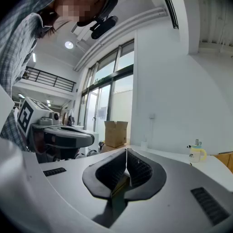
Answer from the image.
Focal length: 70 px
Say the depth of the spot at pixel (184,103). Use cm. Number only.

67.3

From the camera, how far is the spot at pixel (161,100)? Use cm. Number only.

90.4

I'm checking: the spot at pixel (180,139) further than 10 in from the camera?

yes

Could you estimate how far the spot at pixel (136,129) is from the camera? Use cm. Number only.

112.8

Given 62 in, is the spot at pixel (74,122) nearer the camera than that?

no

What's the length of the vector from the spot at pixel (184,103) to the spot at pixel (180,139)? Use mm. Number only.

506

